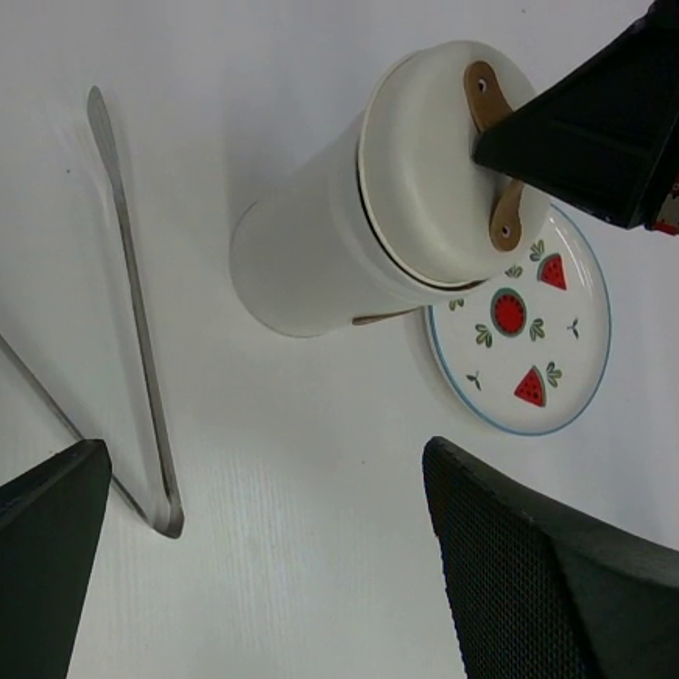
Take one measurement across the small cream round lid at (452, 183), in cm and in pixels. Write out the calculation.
True size ≈ 9.9 cm
Edges: (434, 49), (466, 282)
Apparent size = √((466 - 434)² + (282 - 49)²) = 235 px
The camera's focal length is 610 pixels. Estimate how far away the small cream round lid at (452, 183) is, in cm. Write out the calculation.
Depth = focal length × true size / apparent size = 610 × 9.9 / 235 = 25.7 cm
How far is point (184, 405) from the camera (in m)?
0.394
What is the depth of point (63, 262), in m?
0.369
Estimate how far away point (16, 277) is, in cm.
35.7
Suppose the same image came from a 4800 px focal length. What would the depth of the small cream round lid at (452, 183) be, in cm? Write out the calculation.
Depth = focal length × true size / apparent size = 4800 × 9.9 / 235 = 202.2 cm
